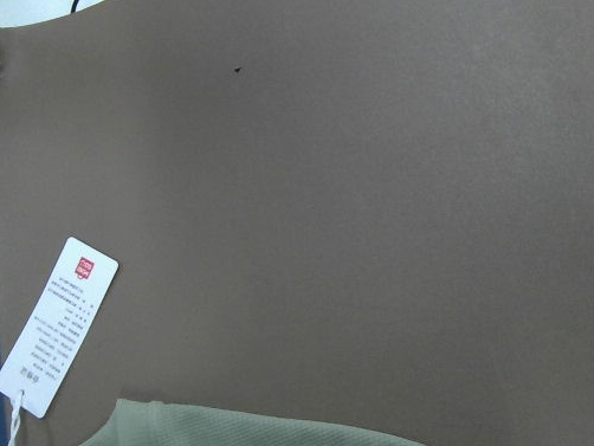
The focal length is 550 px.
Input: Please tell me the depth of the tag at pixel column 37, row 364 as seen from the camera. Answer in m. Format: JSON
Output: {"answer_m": 0.322}
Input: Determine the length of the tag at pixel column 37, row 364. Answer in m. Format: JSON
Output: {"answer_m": 0.092}
